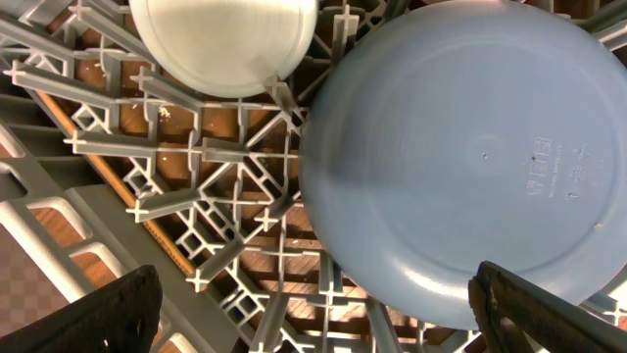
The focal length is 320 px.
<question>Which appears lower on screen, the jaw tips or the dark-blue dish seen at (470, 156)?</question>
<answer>the jaw tips</answer>
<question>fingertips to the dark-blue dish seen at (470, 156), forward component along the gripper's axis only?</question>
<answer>7.4 cm</answer>
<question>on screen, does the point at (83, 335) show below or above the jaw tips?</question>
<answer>below</answer>
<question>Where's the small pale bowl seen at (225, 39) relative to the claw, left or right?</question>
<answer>left</answer>
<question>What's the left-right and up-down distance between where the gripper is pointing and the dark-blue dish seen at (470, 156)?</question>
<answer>7.8 cm right and 1.5 cm up</answer>
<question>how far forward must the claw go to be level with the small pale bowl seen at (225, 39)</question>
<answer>11.8 cm</answer>
